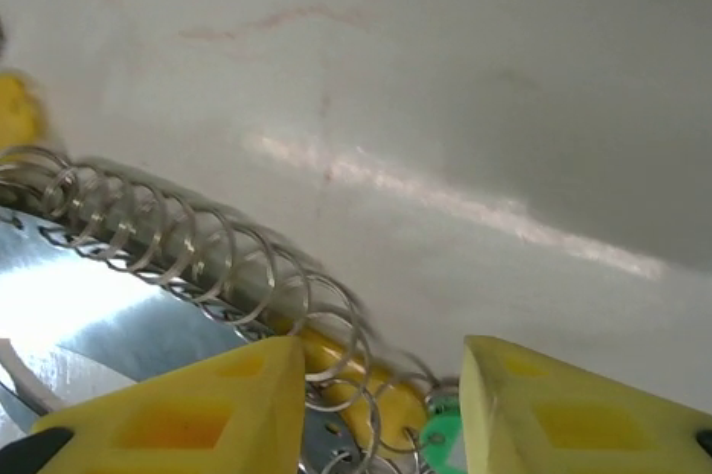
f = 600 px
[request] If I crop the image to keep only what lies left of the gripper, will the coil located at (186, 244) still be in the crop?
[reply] yes
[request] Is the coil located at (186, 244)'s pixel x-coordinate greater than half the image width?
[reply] no
